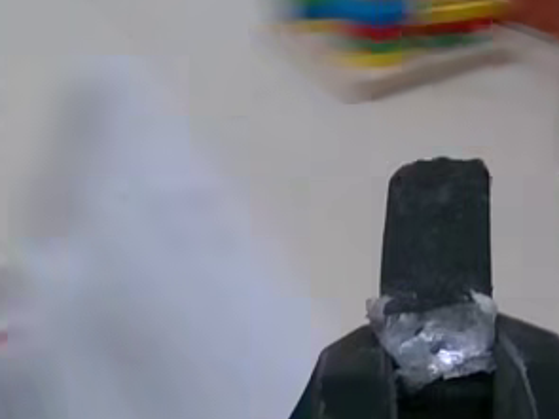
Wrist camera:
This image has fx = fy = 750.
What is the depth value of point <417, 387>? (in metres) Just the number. 0.084
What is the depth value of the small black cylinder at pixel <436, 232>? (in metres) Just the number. 0.105
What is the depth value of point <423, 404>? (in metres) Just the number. 0.084
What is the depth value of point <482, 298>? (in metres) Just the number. 0.092
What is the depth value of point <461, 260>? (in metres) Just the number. 0.099
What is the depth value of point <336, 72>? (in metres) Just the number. 0.475
